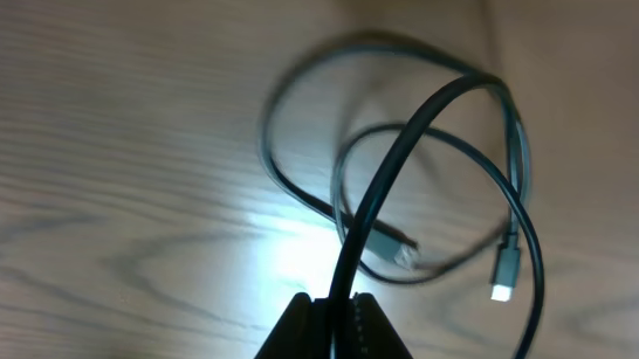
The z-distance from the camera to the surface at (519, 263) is 23.5cm.
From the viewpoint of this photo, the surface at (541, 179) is 21.8cm away.
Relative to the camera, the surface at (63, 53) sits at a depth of 20.2cm.
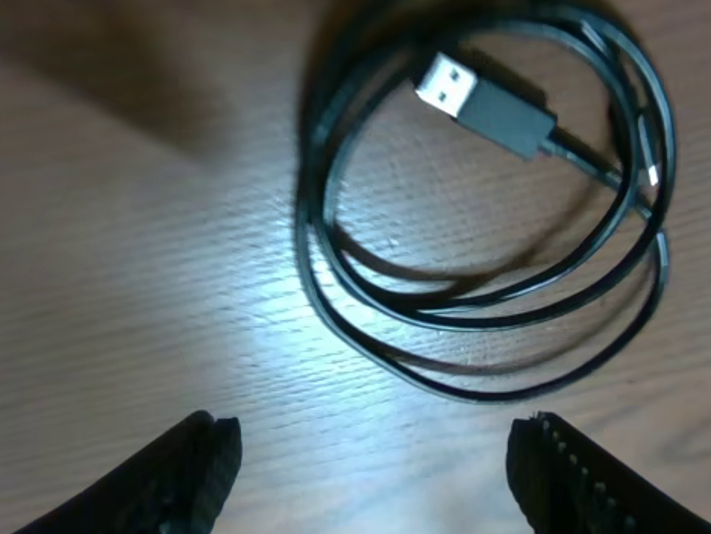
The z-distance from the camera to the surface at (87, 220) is 13.6cm.
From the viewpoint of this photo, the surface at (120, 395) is 16.6cm away.
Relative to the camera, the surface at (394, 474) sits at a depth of 20.8cm.
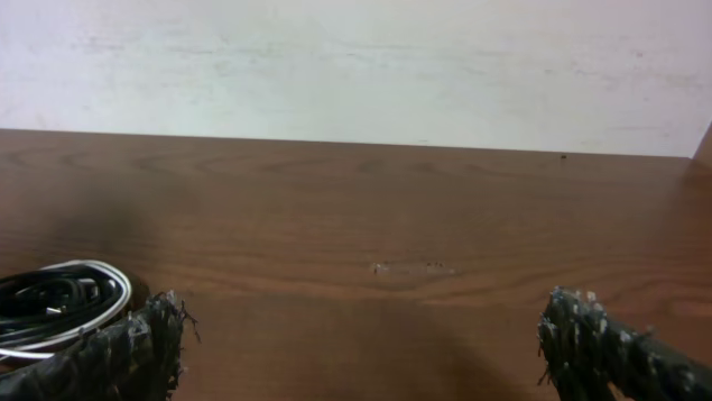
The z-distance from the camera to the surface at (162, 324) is 8.8cm.
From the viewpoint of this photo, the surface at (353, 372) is 26.5cm away.
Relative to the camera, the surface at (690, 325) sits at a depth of 31.6cm.
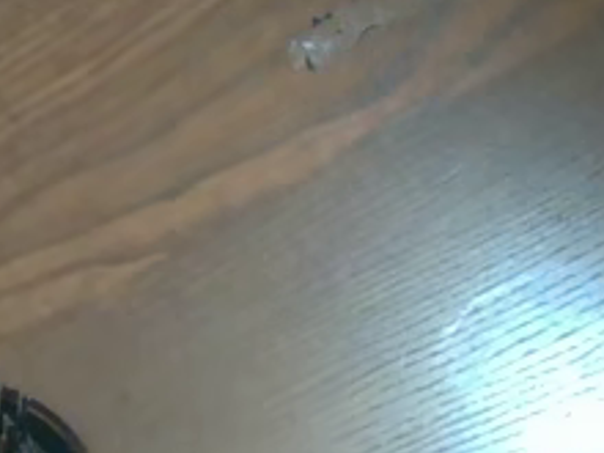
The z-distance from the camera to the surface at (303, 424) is 41.2cm.
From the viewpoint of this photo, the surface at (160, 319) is 41.6cm away.
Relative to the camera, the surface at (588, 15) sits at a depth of 31.2cm.
